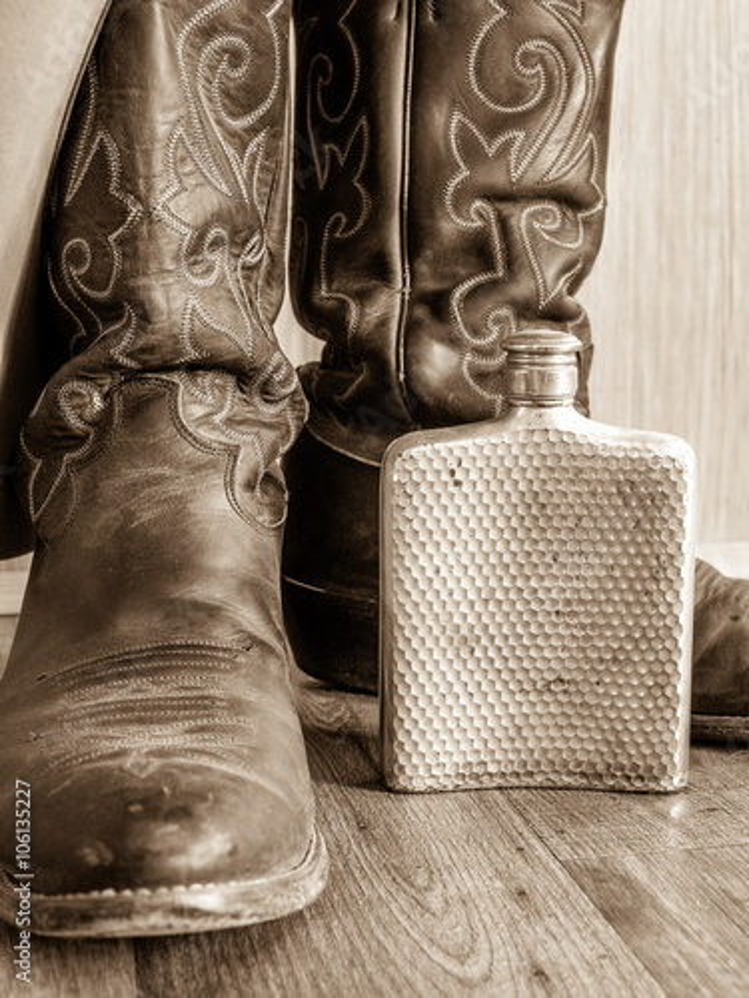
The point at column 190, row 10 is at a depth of 0.699 meters.
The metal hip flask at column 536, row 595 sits 0.702 meters from the camera.
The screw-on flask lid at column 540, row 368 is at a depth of 0.688 meters.
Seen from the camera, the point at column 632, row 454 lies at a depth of 0.693 meters.
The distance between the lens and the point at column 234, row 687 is 0.658 meters.
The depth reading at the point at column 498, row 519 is 0.698 meters.
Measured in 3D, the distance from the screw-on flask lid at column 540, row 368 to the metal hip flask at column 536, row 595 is 0.079 meters.
